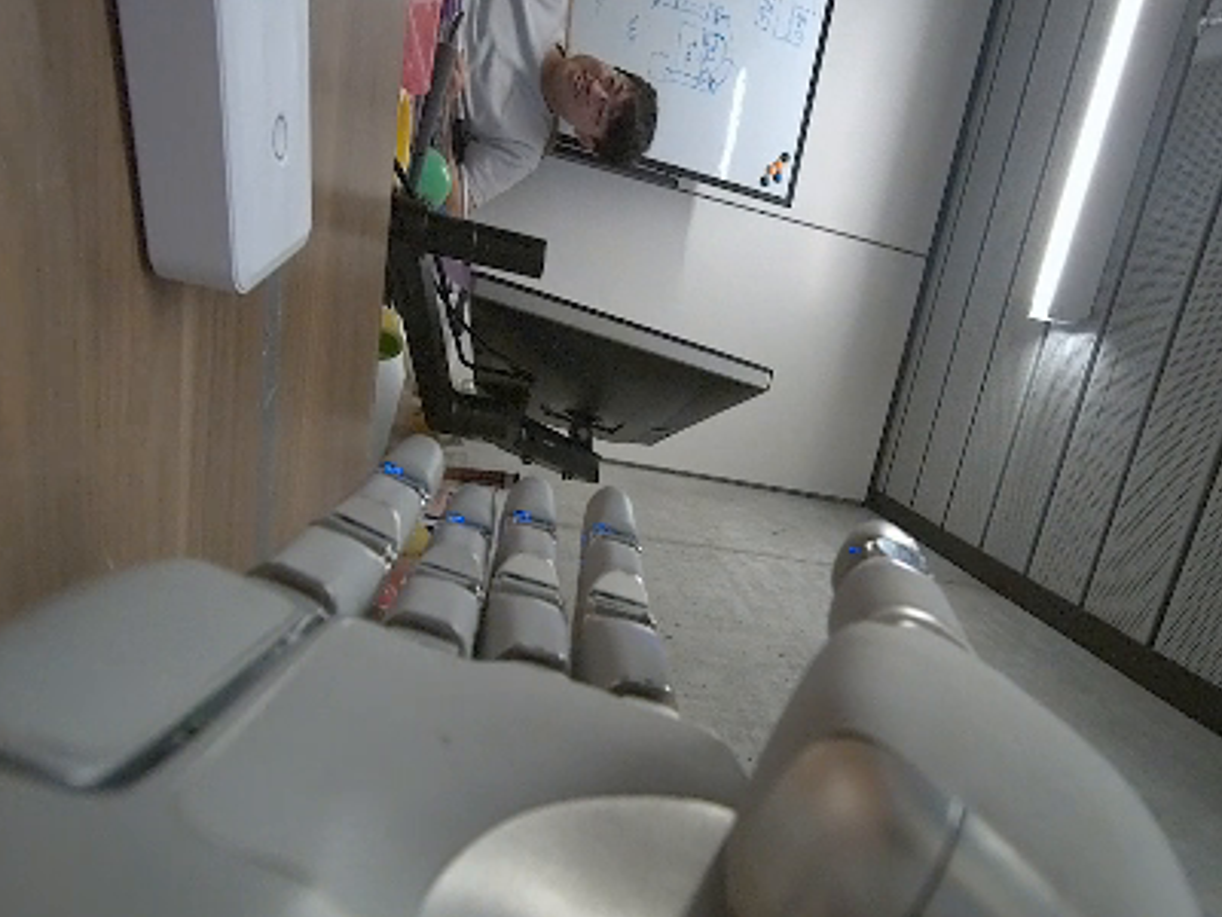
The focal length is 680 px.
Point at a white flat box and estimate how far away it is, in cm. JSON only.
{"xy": [218, 105], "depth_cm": 19.2}
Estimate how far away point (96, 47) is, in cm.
17.7
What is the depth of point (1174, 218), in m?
1.529
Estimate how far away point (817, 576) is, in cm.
170.3
